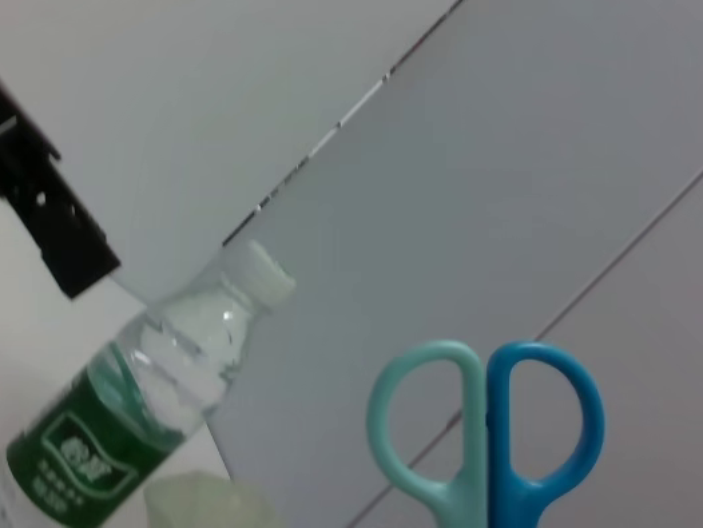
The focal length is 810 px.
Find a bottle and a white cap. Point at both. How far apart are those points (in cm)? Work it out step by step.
Bottle: pixel (155, 381), depth ≈ 35.7 cm
White cap: pixel (253, 270), depth ≈ 36.7 cm
Gap in the image plane ≈ 6.4 cm
Depth gap = 36.7 - 35.7 = 1.0 cm
Total distance = √(gap in the image plane² + depth gap²) = √(6.4² + 1.0²) = 6.5 cm
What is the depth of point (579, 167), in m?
0.624
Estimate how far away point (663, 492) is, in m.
0.444
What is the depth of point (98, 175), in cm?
83.1
